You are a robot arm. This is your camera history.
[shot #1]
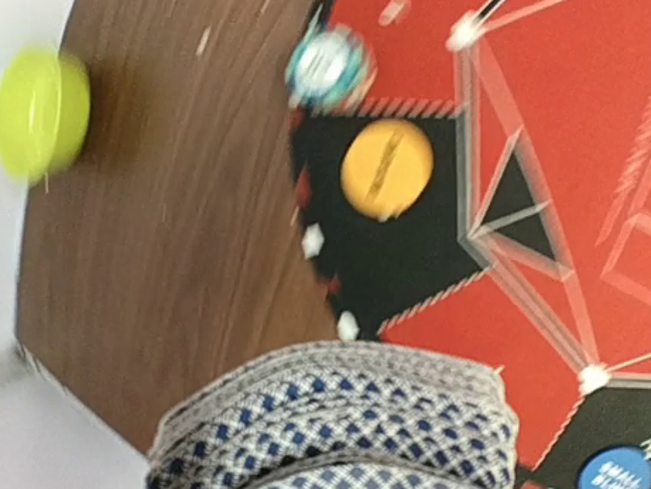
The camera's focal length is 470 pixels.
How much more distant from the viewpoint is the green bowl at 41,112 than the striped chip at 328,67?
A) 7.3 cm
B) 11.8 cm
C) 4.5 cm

B

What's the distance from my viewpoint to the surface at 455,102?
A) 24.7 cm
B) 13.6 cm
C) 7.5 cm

A

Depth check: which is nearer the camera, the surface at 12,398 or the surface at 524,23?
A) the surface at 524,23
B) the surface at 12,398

A

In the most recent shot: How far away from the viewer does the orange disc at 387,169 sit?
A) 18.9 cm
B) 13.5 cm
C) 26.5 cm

C

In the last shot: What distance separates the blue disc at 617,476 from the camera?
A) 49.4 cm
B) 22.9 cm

B

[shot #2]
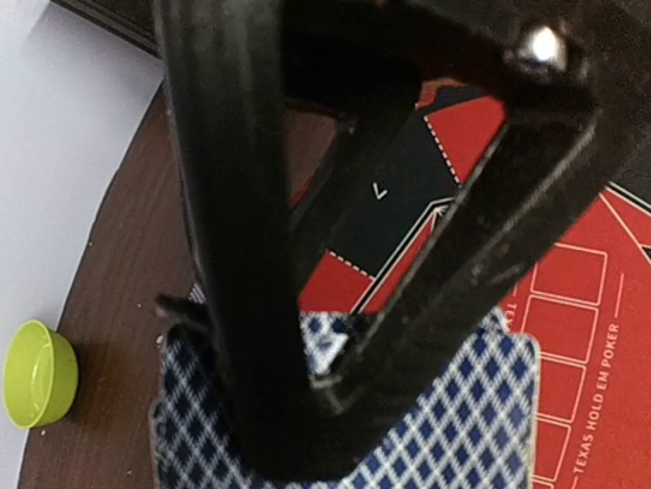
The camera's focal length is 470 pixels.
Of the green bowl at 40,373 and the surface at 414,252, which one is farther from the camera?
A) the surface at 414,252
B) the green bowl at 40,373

B

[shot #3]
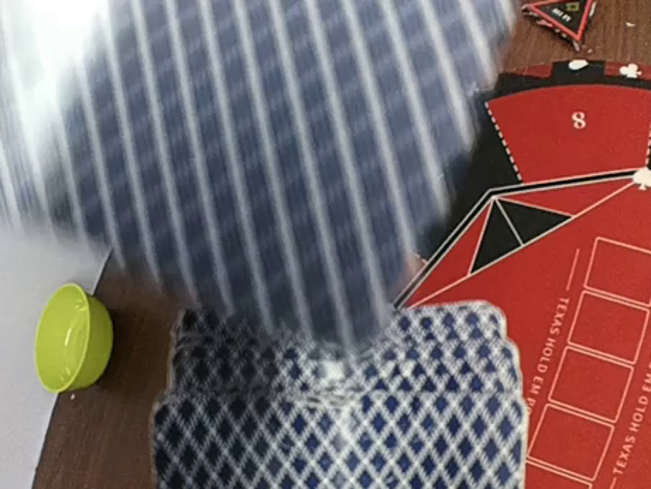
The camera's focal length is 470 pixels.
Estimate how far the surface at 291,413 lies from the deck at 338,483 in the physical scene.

1.2 cm

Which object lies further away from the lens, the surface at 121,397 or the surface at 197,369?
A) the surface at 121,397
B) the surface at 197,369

A

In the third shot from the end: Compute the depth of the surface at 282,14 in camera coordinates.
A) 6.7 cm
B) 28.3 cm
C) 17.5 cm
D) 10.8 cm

B

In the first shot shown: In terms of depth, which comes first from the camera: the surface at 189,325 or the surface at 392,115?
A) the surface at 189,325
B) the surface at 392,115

B

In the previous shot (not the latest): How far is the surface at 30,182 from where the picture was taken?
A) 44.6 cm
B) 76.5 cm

A

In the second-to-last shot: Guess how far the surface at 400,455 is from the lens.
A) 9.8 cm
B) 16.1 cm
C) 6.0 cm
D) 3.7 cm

C

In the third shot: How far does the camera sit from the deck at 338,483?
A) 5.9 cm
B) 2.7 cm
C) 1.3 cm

A

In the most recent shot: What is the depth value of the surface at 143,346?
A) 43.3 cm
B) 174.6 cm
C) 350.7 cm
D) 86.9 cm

A

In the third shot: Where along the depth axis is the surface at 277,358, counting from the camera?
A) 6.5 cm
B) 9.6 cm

A

